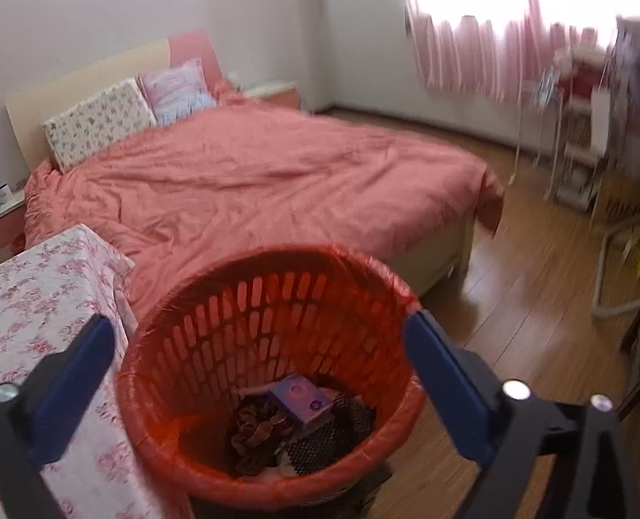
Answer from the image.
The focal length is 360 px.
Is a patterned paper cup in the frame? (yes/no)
no
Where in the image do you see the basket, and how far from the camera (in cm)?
<264, 364>, 49 cm
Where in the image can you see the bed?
<264, 180>
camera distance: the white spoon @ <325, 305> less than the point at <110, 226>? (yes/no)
I can't find the white spoon in this picture.
